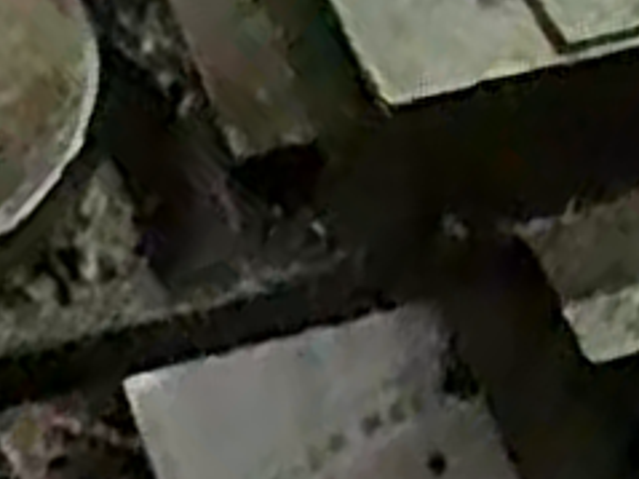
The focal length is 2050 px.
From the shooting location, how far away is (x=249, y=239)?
427mm

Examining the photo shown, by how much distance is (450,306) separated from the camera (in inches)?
17.60

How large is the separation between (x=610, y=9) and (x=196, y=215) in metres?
0.10

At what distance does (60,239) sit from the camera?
1.402 ft

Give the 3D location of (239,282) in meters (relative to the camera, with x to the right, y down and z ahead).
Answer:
(-0.017, 0.009, 0.430)

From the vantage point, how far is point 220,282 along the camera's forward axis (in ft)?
1.41

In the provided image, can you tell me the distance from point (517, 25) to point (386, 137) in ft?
0.17

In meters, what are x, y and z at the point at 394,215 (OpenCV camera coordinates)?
(0.016, -0.005, 0.439)

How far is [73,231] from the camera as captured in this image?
429 mm

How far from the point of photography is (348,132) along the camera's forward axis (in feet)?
1.44

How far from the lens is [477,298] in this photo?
0.44 metres

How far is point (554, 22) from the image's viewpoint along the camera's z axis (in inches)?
15.80

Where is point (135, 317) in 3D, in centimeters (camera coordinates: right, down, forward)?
(-3.8, 1.6, 42.5)

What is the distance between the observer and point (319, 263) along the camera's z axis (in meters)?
0.43
